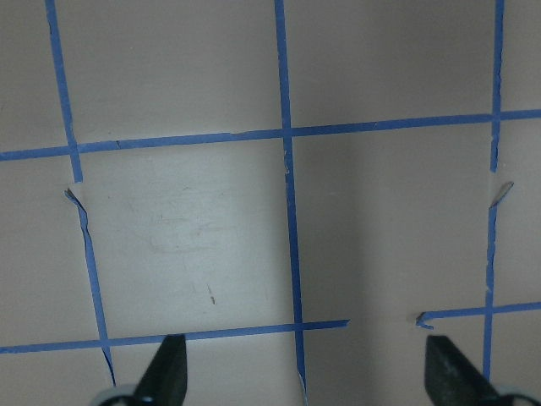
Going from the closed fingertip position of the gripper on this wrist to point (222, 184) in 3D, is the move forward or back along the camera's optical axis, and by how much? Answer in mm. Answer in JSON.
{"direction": "forward", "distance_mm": 286}

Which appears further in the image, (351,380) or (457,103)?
(351,380)

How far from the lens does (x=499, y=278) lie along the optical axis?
483mm

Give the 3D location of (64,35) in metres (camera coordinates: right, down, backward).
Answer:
(-0.220, -0.176, -0.409)

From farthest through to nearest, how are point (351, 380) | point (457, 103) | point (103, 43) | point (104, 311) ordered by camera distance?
point (351, 380) > point (104, 311) > point (457, 103) > point (103, 43)

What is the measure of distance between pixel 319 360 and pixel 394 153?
27.3 centimetres

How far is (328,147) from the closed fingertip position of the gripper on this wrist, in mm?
311

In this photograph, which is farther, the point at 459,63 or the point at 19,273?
the point at 19,273

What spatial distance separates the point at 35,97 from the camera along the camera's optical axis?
421 mm

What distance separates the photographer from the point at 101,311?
0.471 m

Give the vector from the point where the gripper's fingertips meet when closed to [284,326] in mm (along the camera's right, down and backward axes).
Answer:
(1, 94, -323)

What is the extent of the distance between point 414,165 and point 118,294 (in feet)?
1.248

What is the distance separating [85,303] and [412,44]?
0.479 metres

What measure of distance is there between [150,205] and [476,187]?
1.248ft

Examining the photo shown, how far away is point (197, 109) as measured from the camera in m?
0.429

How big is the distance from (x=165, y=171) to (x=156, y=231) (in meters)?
0.071

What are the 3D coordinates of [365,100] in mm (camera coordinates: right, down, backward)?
(101, -113, -434)

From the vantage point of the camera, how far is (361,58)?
1.395 feet

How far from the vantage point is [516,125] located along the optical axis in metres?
0.446

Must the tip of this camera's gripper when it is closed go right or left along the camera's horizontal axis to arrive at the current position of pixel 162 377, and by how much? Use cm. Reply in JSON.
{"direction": "left", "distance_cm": 4.5}

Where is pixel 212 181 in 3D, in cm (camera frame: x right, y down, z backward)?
(-7.0, -2.4, -44.5)

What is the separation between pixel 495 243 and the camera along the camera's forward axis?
0.474 metres

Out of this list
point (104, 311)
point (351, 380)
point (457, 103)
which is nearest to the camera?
point (457, 103)

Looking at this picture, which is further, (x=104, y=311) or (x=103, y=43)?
(x=104, y=311)

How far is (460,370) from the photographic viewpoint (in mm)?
119

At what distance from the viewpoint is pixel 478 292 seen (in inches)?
19.11

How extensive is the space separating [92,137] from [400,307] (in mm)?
413
